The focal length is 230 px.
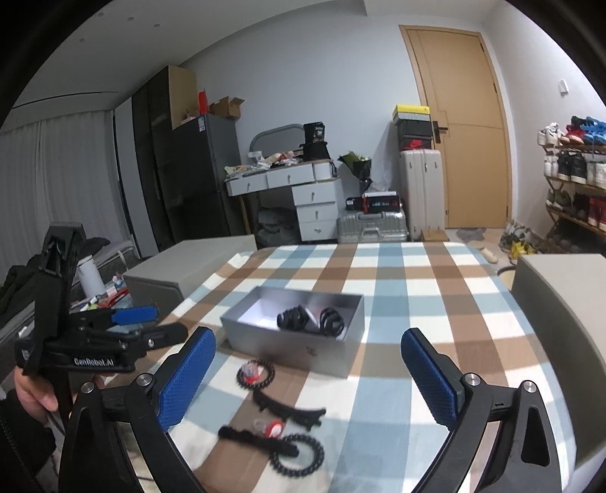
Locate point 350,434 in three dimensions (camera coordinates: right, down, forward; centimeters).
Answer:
(4.1, 17.1, 18.4)

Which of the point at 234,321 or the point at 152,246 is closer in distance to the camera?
the point at 234,321

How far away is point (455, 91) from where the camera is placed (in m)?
1.398

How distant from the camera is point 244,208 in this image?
2.146 meters

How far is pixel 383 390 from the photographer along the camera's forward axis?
227mm

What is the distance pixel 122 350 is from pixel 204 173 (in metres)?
2.176

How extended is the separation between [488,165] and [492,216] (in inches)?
20.19

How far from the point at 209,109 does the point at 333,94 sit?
132.1 centimetres

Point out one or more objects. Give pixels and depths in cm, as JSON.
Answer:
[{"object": "red charm", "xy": [255, 374], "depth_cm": 26.9}, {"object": "long black hair clip", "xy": [288, 408], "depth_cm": 21.5}, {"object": "door", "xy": [462, 133], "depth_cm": 156.6}, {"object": "silver open box", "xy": [291, 345], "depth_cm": 26.6}]

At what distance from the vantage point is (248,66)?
5.882ft

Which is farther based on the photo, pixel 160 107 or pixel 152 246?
pixel 152 246

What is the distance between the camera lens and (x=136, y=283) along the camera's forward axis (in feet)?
2.046

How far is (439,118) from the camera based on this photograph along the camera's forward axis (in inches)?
62.34

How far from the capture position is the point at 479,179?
1.688m

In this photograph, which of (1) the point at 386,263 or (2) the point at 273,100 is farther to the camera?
(2) the point at 273,100

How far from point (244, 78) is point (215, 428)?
2.794m

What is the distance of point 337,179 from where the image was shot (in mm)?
1843

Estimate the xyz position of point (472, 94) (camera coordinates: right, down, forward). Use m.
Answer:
(1.529, -1.579, 1.344)
